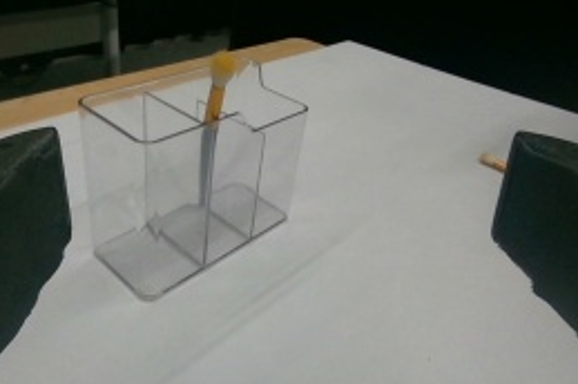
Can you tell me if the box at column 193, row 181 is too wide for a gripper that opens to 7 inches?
no

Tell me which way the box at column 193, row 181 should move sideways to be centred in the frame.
right

